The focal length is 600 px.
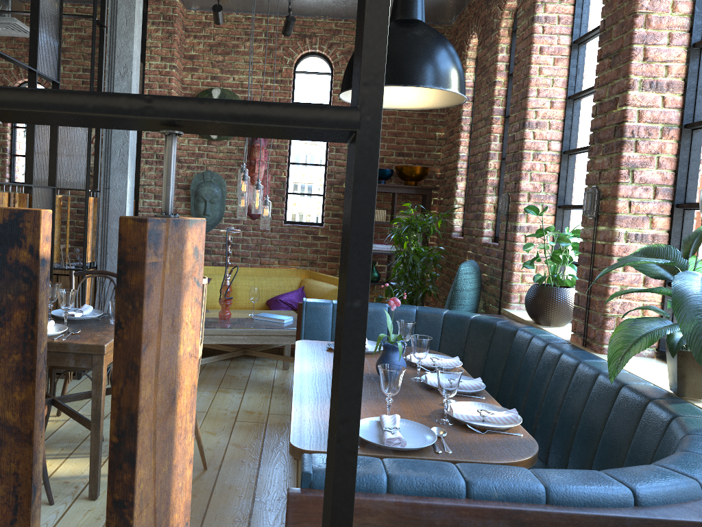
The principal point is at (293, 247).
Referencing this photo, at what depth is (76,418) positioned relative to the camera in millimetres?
2886

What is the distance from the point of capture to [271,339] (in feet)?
14.4

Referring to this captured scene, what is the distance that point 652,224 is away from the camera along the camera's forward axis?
265 cm

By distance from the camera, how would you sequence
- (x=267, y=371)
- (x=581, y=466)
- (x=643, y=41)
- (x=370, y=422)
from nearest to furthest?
1. (x=370, y=422)
2. (x=581, y=466)
3. (x=643, y=41)
4. (x=267, y=371)

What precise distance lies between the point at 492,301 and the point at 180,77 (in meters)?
3.75

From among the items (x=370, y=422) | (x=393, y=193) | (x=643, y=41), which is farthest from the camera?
(x=393, y=193)

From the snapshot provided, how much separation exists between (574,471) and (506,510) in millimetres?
241

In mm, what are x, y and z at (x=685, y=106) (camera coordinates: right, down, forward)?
(1682, -609, 2597)

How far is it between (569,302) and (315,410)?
182cm

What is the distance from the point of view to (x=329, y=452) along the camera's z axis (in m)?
0.30

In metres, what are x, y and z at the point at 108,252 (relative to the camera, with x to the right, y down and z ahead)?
(-1.45, 0.03, 4.74)

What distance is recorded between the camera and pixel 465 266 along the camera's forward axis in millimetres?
3963

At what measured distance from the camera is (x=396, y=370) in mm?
2139

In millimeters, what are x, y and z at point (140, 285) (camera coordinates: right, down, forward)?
(-67, 16, 264)

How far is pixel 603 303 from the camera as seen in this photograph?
8.83ft

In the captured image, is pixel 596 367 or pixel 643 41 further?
pixel 643 41

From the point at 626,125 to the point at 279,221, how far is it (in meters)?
3.94

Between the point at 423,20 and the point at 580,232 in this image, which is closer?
the point at 423,20

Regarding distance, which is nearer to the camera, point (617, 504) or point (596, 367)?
point (617, 504)

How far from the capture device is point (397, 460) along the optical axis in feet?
4.56

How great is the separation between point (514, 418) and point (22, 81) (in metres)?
5.90

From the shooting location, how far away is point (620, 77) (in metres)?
2.68

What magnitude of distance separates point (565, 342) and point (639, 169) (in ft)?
2.83
